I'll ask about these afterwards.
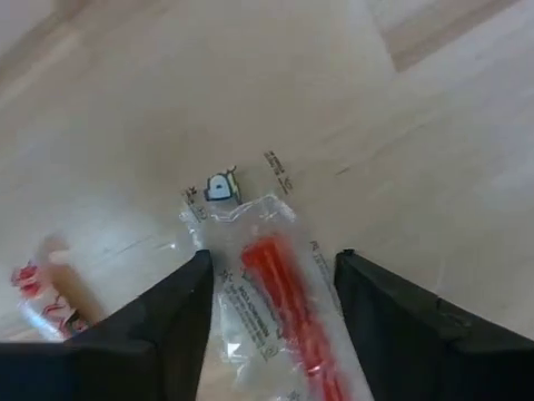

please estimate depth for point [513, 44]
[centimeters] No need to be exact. Roughly 8 cm.
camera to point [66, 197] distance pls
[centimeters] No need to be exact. Roughly 10 cm.
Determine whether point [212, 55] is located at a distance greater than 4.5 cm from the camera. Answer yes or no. Yes.
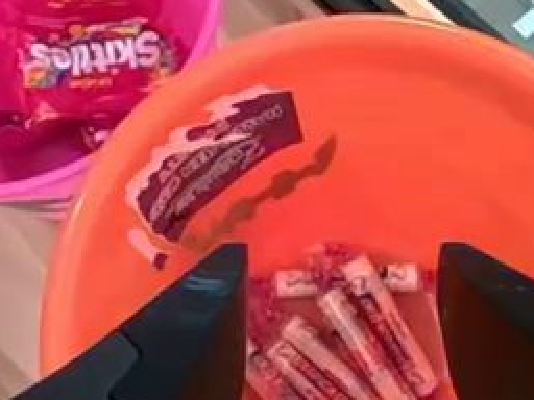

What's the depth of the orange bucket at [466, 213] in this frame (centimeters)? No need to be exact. Roughly 24 cm.
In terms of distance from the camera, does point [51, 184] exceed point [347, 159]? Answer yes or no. No.
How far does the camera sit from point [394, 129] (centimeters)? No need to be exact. Roughly 23 cm.
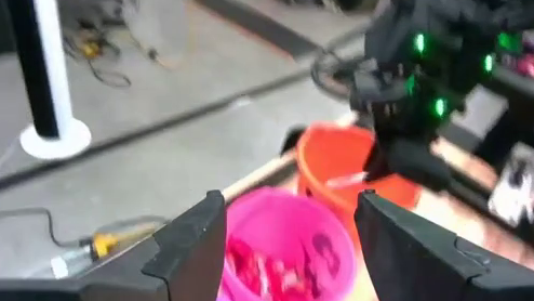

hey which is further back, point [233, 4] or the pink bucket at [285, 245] Point [233, 4].
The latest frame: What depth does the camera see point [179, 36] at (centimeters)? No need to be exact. Roughly 282 cm.
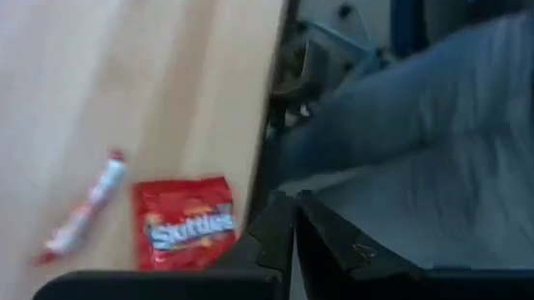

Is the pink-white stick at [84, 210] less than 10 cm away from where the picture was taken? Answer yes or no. No.
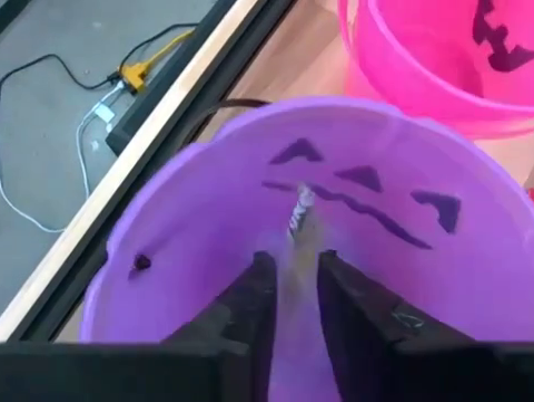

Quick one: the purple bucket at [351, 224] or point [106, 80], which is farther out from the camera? Point [106, 80].
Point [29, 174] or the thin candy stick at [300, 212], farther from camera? Point [29, 174].
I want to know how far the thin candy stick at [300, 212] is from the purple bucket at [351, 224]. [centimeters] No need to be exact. Roughly 4 cm.
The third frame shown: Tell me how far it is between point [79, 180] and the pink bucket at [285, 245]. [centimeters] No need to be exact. Roughly 137 cm.
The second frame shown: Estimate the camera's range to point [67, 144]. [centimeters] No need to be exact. Roughly 32 cm.
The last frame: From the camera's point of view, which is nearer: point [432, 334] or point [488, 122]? Point [432, 334].
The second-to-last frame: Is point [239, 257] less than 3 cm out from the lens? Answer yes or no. No.
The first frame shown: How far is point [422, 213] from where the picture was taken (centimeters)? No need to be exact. Roughly 10 cm.
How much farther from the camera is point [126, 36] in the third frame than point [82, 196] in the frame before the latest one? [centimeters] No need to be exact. 244 cm.
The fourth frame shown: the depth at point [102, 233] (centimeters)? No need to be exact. Roughly 20 cm.
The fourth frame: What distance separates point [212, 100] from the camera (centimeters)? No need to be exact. Roughly 25 cm.
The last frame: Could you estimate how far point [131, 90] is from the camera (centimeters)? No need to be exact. Roughly 115 cm.
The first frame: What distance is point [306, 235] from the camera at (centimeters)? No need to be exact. Roughly 10 cm.
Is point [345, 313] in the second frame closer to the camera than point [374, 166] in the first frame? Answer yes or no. No.
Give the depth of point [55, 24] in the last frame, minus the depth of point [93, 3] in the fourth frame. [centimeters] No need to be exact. 100 cm.
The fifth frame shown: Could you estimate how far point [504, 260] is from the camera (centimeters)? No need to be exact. Roughly 15 cm.
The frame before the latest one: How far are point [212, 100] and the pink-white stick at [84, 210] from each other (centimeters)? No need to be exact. Roughly 12 cm.
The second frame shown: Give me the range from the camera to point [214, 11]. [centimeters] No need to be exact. Roughly 22 cm.
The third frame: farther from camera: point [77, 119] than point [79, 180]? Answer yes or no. Yes.
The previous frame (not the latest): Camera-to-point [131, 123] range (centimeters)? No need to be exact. Roughly 22 cm.
